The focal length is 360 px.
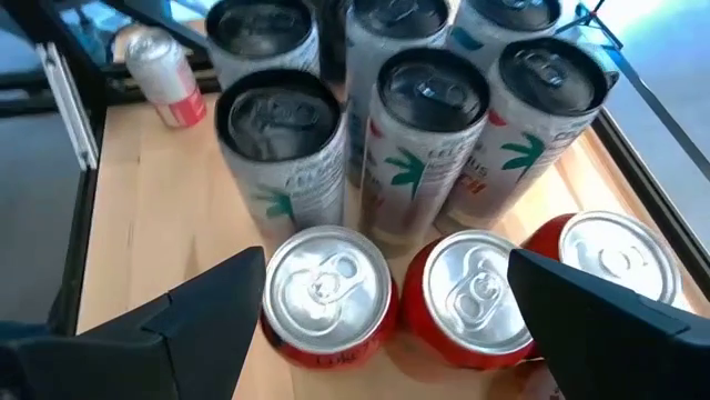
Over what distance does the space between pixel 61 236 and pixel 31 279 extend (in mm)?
57

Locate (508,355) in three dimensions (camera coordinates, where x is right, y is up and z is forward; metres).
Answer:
(0.059, -0.062, 0.143)

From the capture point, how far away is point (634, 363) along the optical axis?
65 mm

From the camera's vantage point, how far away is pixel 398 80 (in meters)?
0.168

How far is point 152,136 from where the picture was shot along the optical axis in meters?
0.508

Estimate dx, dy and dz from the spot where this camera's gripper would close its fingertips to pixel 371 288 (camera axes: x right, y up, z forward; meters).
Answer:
(-0.006, -0.020, 0.046)

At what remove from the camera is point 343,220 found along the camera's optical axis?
23.0cm

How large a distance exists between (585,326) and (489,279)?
3.19 inches

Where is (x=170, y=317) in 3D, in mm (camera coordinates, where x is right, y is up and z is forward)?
(-34, -21, 64)

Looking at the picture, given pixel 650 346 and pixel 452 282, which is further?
pixel 452 282

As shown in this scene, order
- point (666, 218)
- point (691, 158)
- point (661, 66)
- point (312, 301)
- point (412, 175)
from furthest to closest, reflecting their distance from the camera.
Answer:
point (661, 66)
point (691, 158)
point (666, 218)
point (412, 175)
point (312, 301)

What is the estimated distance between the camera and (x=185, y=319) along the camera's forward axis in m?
0.065

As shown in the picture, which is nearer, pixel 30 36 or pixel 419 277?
pixel 419 277

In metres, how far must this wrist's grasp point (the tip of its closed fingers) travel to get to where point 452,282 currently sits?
0.057

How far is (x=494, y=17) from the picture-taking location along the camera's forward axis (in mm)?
194

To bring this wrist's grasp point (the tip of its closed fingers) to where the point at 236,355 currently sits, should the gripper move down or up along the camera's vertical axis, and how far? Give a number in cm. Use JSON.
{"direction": "down", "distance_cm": 1.9}

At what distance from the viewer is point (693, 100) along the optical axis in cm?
184.9

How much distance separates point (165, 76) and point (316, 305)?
1.337 feet

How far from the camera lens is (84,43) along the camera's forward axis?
465mm

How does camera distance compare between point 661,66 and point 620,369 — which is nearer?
point 620,369

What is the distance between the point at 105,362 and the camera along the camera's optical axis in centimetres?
4.7

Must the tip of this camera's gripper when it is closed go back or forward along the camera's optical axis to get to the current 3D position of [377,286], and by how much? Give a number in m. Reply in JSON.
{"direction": "forward", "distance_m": 0.047}

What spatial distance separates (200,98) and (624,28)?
8.395 feet

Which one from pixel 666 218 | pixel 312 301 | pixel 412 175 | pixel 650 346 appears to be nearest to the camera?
pixel 650 346

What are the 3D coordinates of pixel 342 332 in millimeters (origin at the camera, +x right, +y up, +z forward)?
(-8, -54, 145)

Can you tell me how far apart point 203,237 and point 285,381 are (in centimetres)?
19.7

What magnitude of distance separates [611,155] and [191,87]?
2.003 feet
